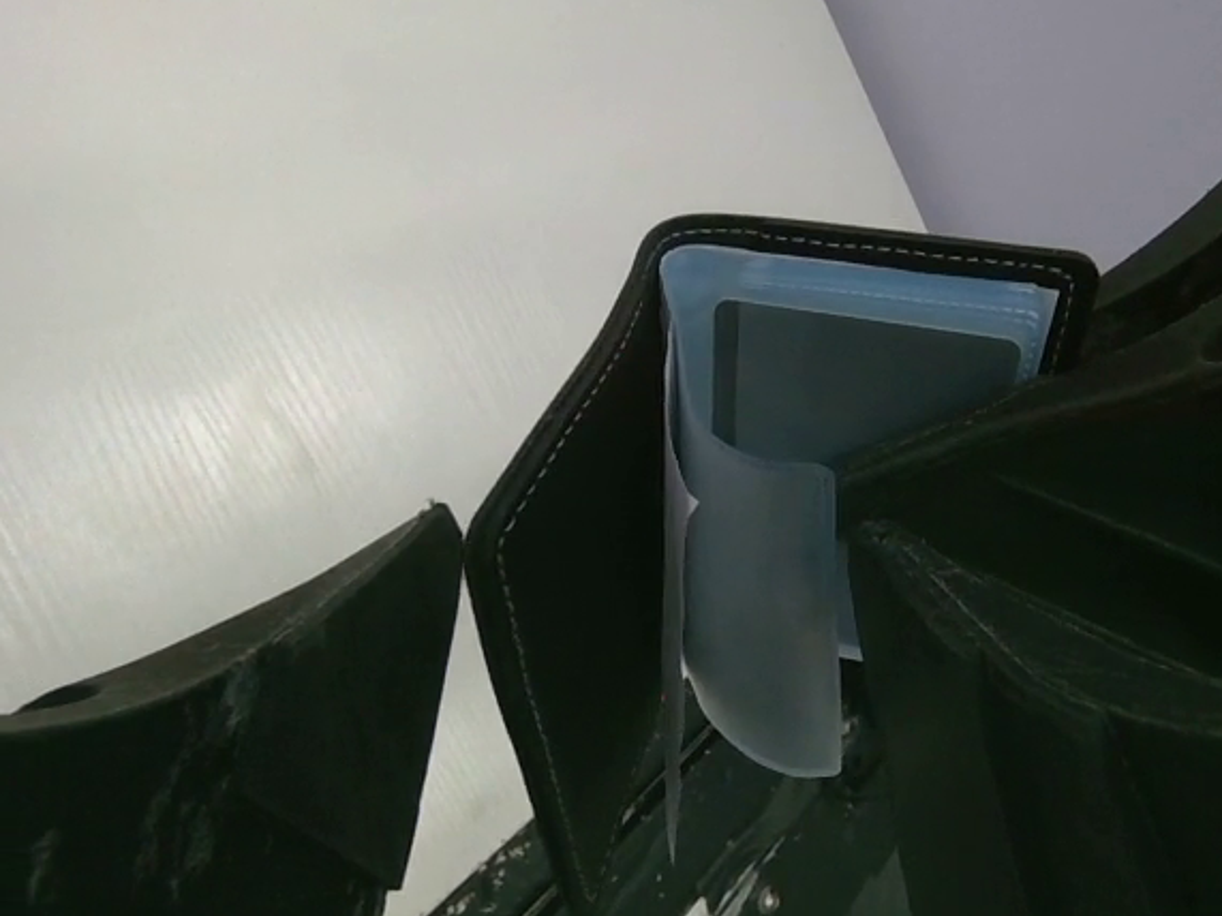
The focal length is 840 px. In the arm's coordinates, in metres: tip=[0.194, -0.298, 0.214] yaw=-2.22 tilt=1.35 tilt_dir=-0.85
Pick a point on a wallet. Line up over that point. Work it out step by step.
Wallet: pixel (658, 531)
Where the gripper would land: (653, 542)
Offset right in the image ≈ 0.003 m
Offset up in the image ≈ 0.002 m
Image right, in the arm's axes = (cos(yaw), sin(yaw)) = (cos(-2.22), sin(-2.22)) = (-0.605, -0.797)
Image up, in the arm's axes = (-sin(yaw), cos(yaw)) = (0.797, -0.605)
Move = offset right × image right + offset up × image up = 0.003 × (-0.605, -0.797) + 0.002 × (0.797, -0.605) = (0.000, -0.004) m
New position = tip + move = (0.194, -0.298) + (0.000, -0.004) = (0.194, -0.302) m
Length of the move = √(0.000² + (-0.004)²) = 0.004 m
Lined up before the move (within 0.02 m)? 0.004 < 0.02, so yes
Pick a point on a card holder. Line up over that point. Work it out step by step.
Card holder: pixel (568, 574)
Where the gripper would land: (653, 542)
Offset right in the image ≈ -0.025 m
Offset up in the image ≈ -0.012 m
Image right, in the arm's axes = (cos(yaw), sin(yaw)) = (cos(-2.22), sin(-2.22)) = (-0.605, -0.797)
Image up, in the arm's axes = (-sin(yaw), cos(yaw)) = (0.797, -0.605)
Move = offset right × image right + offset up × image up = -0.025 × (-0.605, -0.797) + (-0.012) × (0.797, -0.605) = (0.006, 0.027) m
New position = tip + move = (0.194, -0.298) + (0.006, 0.027) = (0.200, -0.271) m
Length of the move = √(0.006² + 0.027²) = 0.028 m
Lined up before the move (within 0.02 m)? 0.028 ≥ 0.02, so no
